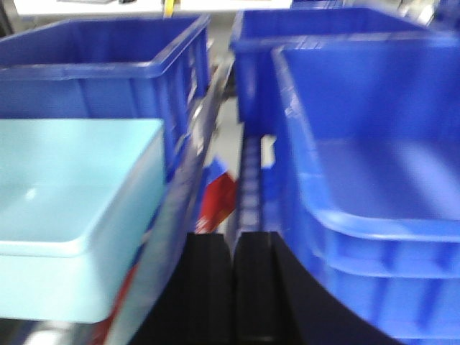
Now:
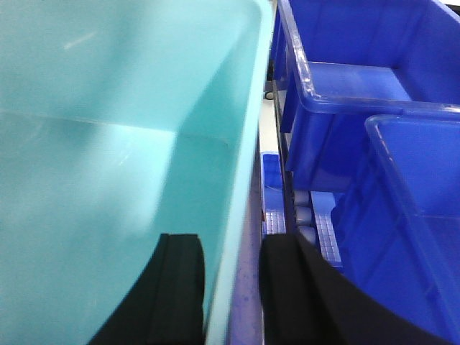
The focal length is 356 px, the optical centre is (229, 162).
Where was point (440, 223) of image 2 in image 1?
[361, 142]
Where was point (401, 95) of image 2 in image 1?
hidden
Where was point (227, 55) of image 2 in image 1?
out of view
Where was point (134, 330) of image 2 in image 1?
on the gripper
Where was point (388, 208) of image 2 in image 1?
[277, 90]
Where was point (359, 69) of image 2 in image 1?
hidden
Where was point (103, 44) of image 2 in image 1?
out of view
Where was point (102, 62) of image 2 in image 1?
out of view
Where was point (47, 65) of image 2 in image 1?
out of view
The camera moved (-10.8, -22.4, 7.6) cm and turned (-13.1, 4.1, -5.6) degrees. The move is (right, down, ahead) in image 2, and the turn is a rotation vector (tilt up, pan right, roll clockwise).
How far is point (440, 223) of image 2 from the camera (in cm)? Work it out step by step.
In image 1: (361, 142)
Lens distortion: small
Corrected for the turn = (361, 142) rotated by (13.1, -4.1, 5.6) degrees = (342, 72)
Disparity in y = 72 - 223 = -151 px
Pixels from centre = 72 - 162 = -90 px
Depth = (focal length * move down - pixels from centre * move ahead) / disparity = (356 * (-22.4) - (-90) * 7.6) / (-151) = (-7974.4 - (-684)) / (-151) = -7290.4 / (-151) = 48.3 cm
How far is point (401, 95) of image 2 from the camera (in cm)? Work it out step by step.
In image 1: hidden, so can't triangulate
Estimated depth ≈ 76.7 cm
